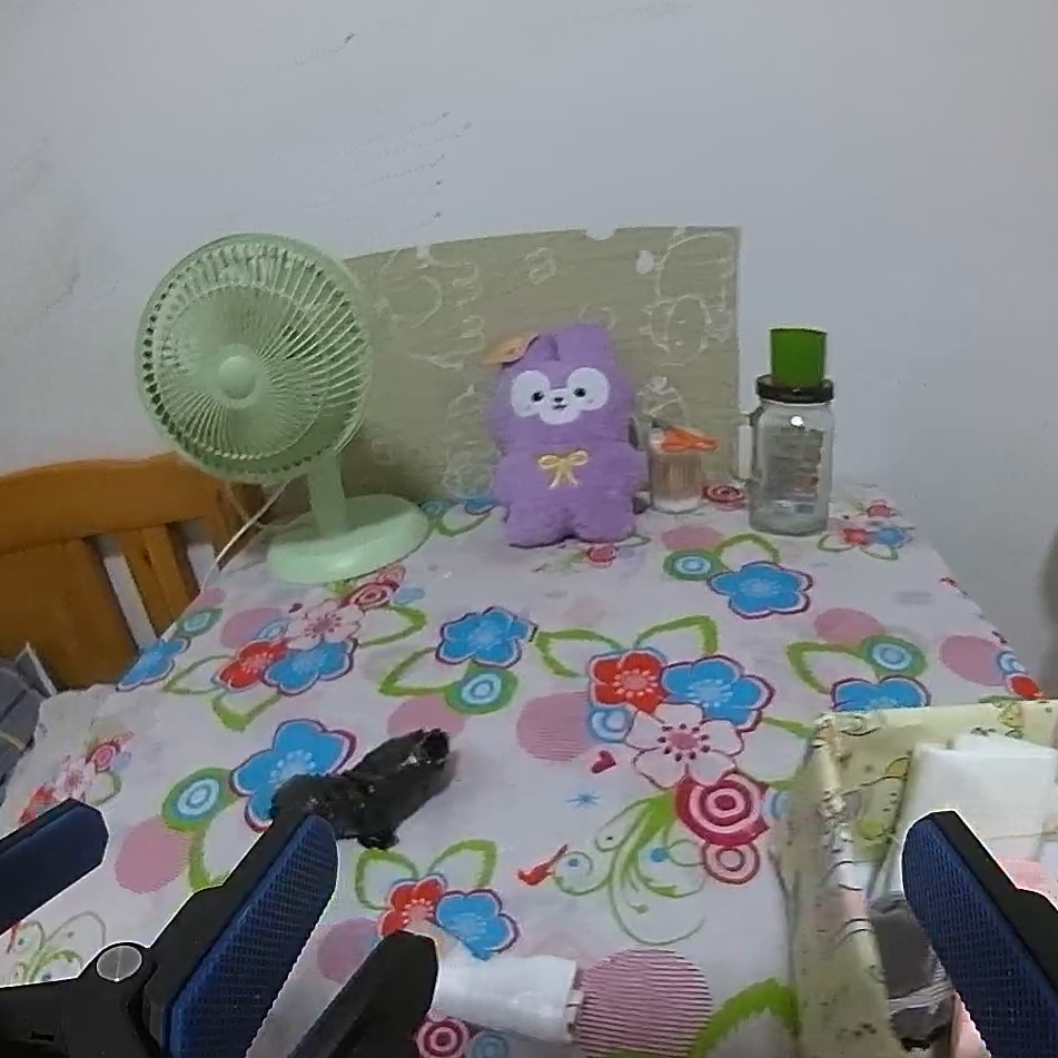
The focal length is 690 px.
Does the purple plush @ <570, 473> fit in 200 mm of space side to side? yes
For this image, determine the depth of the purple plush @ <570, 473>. The depth of the purple plush @ <570, 473> is 0.604 m.
